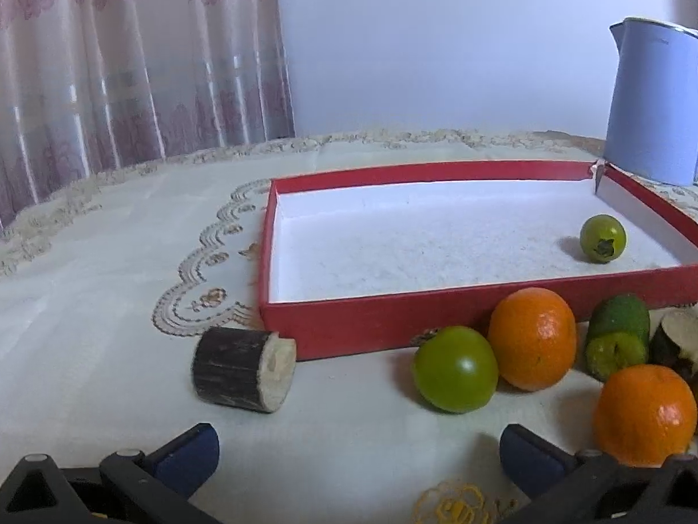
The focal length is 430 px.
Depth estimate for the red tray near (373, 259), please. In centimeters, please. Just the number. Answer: 27.4
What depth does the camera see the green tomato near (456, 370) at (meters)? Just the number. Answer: 0.159
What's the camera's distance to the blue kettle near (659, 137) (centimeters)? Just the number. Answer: 41.9
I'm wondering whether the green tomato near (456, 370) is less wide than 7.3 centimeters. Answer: yes
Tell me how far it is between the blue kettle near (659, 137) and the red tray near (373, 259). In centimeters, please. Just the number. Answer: 45.8
